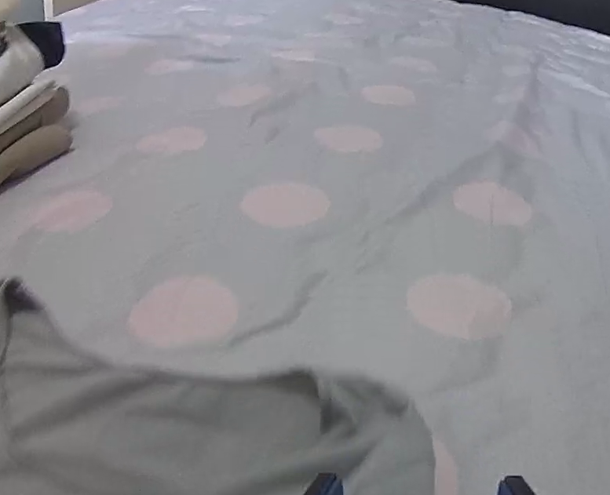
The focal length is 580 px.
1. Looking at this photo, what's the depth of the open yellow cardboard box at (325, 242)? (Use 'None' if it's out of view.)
None
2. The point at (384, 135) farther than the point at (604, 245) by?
The front-to-back separation from the point at (604, 245) back to the point at (384, 135) is 15.5 centimeters.
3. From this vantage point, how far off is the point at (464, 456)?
The distance between the camera and the point at (464, 456) comes out to 28.4 centimeters.
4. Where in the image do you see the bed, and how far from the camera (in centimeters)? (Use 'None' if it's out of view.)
(433, 151), 57.9 centimeters
